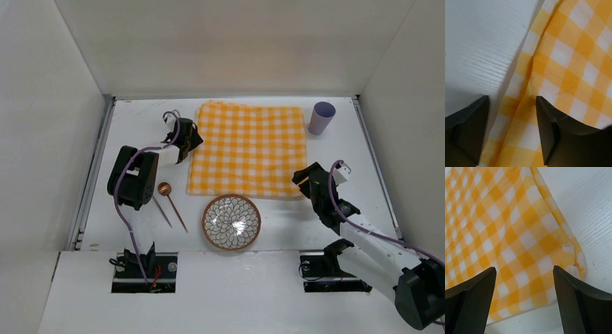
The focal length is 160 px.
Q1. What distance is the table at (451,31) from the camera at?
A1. ~0.135 m

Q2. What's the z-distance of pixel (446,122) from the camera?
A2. ~0.081 m

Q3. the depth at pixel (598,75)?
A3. ~0.192 m

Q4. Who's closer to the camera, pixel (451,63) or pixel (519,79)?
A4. pixel (451,63)

